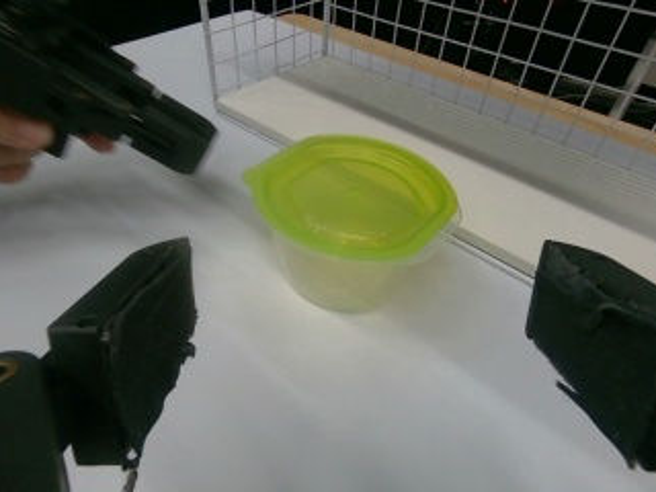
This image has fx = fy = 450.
<question>what is distance of pixel (101, 162) to the camera
Answer in a sentence.</question>
<answer>It's about 347 mm away.</answer>
<question>Which sits further from the lens, pixel (83, 384) or pixel (419, 181)? Answer in a sentence.</question>
<answer>That's pixel (419, 181).</answer>
<question>Quick one: depth of pixel (5, 236)? Tell me briefly.</question>
<answer>282 mm, roughly.</answer>
<question>Please report the distance between the lens and pixel (603, 439). Tell me briefly.</question>
<answer>209 mm from the camera.</answer>
<question>Pixel (101, 162) from pixel (66, 29), distance? Tell me briefly.</question>
<answer>131 mm</answer>
